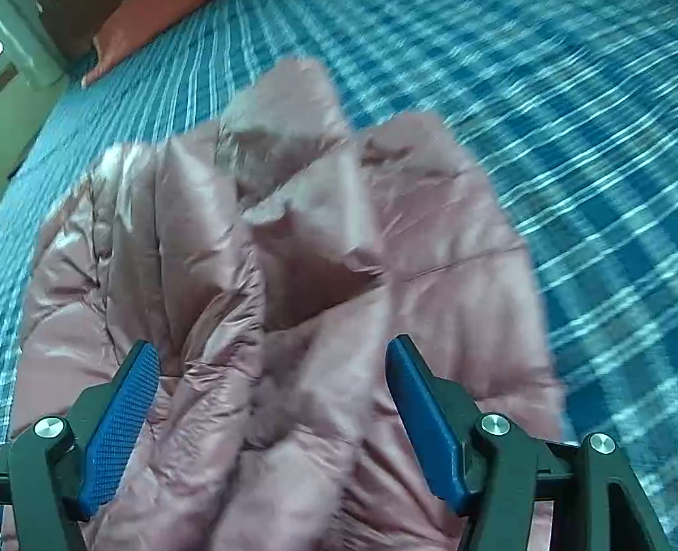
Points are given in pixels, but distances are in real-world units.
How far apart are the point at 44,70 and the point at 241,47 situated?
1385 mm

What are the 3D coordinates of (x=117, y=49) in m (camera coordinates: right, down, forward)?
(-0.737, -0.773, 1.064)

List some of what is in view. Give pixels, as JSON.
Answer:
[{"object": "rumpled folds", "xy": [267, 297]}]

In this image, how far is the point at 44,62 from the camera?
1198 millimetres

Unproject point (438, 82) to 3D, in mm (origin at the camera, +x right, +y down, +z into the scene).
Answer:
(90, -160, 308)

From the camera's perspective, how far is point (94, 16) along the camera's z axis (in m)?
1.223

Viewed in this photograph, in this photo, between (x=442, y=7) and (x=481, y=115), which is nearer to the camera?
(x=481, y=115)

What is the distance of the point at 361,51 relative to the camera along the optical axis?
15.29 inches

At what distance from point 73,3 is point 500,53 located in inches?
71.10

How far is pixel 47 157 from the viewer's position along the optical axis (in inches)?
28.92

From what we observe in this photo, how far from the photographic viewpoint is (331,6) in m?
0.512

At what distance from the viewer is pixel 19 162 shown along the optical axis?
1346mm

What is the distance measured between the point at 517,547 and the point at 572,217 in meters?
0.199

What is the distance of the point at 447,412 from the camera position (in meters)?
0.082

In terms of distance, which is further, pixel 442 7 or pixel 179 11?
pixel 179 11

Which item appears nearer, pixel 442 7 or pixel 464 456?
pixel 464 456

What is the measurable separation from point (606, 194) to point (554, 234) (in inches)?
1.84

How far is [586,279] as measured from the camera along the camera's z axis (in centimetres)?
18.1
